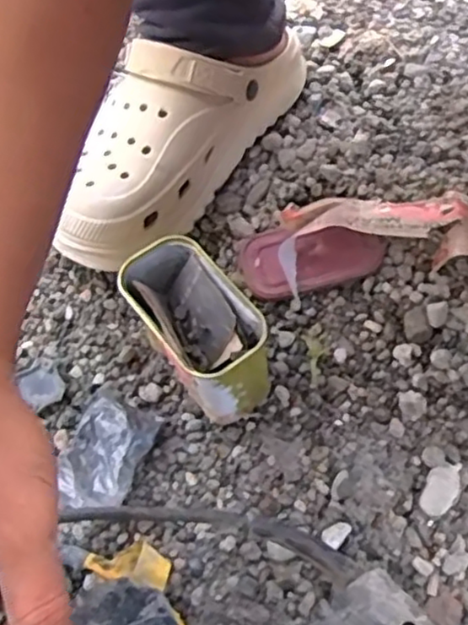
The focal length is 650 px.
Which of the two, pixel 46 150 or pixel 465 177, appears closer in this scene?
pixel 46 150

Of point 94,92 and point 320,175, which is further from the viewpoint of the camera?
point 320,175

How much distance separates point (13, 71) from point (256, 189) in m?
0.287

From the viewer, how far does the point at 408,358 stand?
442 mm

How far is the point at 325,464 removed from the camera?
0.412 metres

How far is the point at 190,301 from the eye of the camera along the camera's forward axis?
430 mm

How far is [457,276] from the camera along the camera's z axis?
469 mm

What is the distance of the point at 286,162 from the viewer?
53.7cm

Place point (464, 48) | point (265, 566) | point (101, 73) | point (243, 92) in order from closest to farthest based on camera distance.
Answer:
point (101, 73) → point (265, 566) → point (243, 92) → point (464, 48)

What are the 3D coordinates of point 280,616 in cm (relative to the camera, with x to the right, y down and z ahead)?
(2.6, 16.8, 36.7)

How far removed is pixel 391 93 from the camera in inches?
22.73

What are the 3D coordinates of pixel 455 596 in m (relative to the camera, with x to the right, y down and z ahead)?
(0.126, 0.160, 0.366)

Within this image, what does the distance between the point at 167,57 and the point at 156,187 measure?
0.296 feet

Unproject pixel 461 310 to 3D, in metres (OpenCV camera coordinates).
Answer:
(0.162, -0.002, 0.456)

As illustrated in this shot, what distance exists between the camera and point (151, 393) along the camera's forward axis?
0.452m

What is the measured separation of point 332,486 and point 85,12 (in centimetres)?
29.1

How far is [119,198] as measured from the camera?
43.8 centimetres

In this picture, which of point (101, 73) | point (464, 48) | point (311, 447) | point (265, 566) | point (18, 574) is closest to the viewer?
point (18, 574)

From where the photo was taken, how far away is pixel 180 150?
18.20 inches

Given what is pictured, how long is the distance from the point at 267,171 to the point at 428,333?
0.624ft

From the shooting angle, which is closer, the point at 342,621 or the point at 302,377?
the point at 342,621

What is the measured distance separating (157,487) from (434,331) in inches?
8.42

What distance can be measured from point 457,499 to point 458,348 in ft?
0.344
